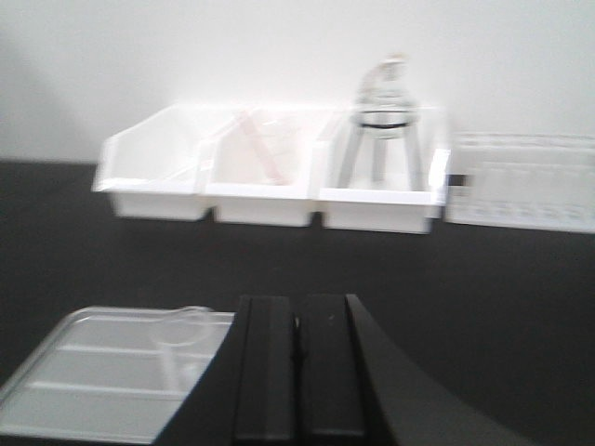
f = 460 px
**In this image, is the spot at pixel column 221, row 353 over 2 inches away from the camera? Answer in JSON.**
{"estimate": true}

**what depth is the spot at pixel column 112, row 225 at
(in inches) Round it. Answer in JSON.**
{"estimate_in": 26}

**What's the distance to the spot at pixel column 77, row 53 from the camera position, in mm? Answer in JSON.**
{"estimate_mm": 816}

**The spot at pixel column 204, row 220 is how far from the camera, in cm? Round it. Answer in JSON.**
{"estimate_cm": 66}

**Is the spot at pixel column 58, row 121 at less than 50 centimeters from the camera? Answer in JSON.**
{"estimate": false}

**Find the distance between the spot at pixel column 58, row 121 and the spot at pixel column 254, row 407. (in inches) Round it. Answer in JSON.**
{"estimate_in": 37}

